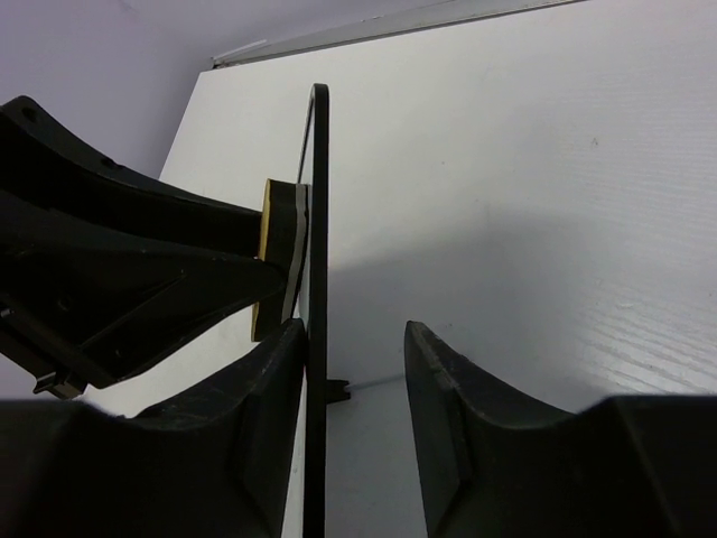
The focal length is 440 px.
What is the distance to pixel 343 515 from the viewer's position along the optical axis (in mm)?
279

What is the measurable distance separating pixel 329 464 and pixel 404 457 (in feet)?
0.210

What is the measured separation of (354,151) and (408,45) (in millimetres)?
101

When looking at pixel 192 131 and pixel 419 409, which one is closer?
pixel 419 409

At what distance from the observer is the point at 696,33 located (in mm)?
219

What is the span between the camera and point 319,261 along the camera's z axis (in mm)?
135

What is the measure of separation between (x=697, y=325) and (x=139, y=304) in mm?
229

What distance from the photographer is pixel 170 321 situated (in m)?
0.178

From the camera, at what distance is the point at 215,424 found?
0.199 ft

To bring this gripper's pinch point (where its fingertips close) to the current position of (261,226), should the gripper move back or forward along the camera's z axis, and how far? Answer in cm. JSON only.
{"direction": "forward", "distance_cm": 3.8}

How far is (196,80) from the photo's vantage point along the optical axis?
772mm

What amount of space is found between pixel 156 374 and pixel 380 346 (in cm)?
35.2

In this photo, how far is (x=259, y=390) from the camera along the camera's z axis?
85 mm

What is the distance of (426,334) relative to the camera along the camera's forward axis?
0.408 feet

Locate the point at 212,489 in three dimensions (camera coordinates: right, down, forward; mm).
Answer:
(-19, 30, 59)

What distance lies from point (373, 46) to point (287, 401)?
384 mm

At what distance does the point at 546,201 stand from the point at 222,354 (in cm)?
32.9

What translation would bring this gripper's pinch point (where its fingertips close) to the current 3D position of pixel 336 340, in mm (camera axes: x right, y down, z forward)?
(-12, 35, 180)

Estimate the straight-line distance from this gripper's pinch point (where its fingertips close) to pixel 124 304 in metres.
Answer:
0.088

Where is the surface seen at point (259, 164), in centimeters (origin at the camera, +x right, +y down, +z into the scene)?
(-10.9, -11.7, 49.7)

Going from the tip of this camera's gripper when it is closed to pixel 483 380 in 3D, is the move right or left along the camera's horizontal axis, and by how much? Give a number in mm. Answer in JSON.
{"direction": "right", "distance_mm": 29}

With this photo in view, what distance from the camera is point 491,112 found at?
293mm

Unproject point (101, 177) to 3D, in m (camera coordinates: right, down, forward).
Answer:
(-0.102, -0.036, 0.176)

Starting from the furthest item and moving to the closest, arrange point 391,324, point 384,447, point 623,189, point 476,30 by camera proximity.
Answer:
point 476,30 > point 391,324 > point 384,447 > point 623,189

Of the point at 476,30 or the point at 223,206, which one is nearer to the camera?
the point at 223,206

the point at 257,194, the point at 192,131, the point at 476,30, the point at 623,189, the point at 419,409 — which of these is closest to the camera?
the point at 419,409

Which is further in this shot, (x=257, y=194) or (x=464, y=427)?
(x=257, y=194)
